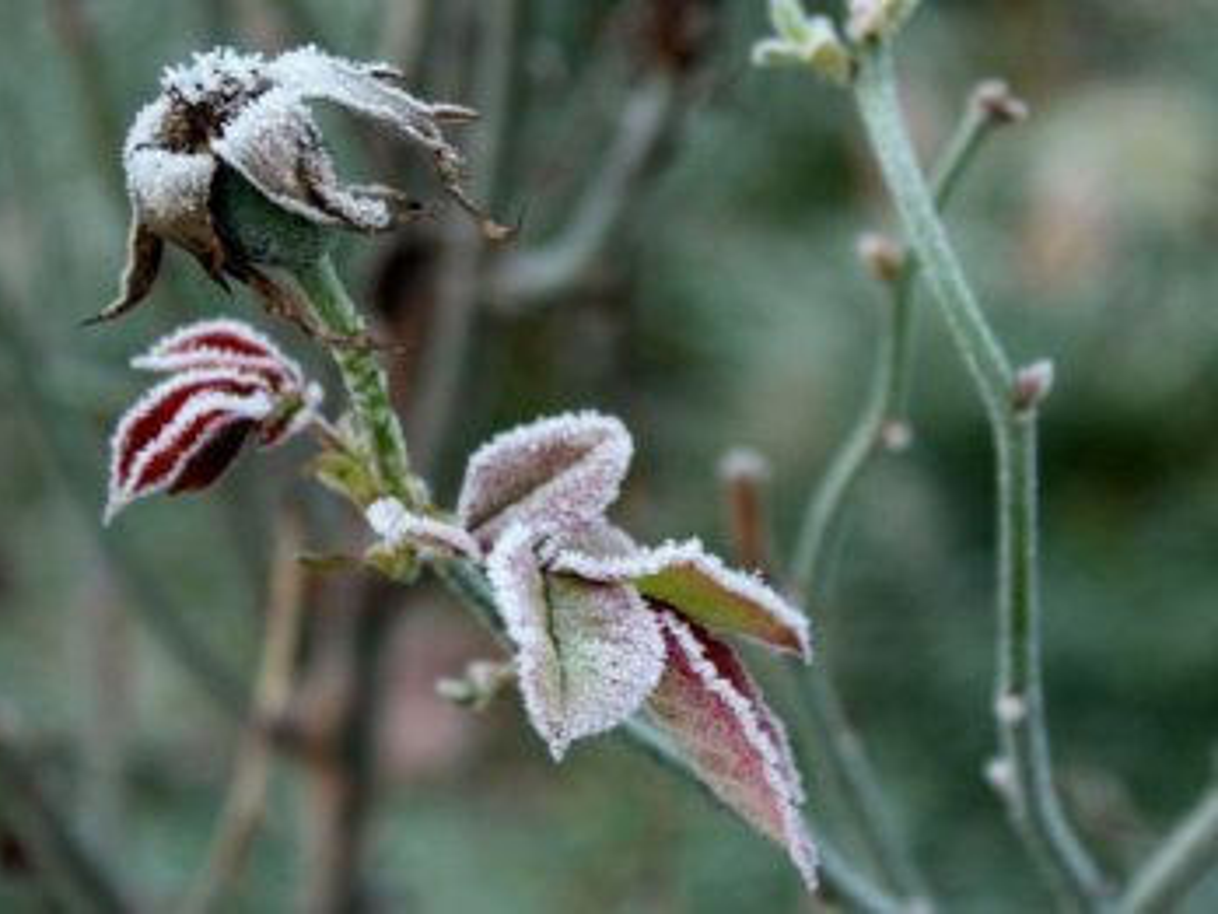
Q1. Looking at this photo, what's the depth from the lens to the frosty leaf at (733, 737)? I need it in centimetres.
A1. It's roughly 37.5 cm from the lens.

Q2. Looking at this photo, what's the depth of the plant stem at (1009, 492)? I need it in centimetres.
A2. It's roughly 43.0 cm from the lens.

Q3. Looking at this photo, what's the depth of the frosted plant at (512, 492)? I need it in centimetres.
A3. It's roughly 39.4 cm from the lens.

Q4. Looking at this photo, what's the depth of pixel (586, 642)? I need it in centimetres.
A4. It's roughly 37.0 cm from the lens.

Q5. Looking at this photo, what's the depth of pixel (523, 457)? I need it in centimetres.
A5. It's roughly 39.4 cm from the lens.

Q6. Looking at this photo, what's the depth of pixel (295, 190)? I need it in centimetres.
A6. It's roughly 36.2 cm from the lens.

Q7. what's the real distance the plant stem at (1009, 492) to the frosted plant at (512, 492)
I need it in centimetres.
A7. Somewhere around 6.4 cm.

